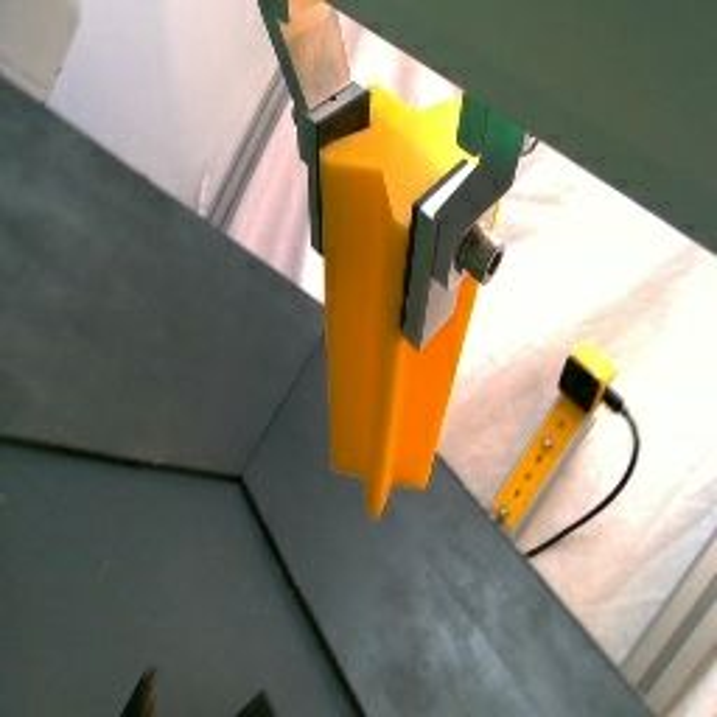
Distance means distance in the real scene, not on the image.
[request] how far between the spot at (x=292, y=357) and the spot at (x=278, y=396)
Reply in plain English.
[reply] Straight-line distance, the spot at (x=292, y=357) to the spot at (x=278, y=396): 0.048 metres.
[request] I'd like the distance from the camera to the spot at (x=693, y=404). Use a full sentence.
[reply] Relative to the camera, the spot at (x=693, y=404) sits at a depth of 0.476 metres.
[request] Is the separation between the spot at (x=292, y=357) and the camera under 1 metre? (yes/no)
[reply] Yes.
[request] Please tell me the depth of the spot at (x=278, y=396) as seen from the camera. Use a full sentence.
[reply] The estimated depth of the spot at (x=278, y=396) from the camera is 0.557 metres.
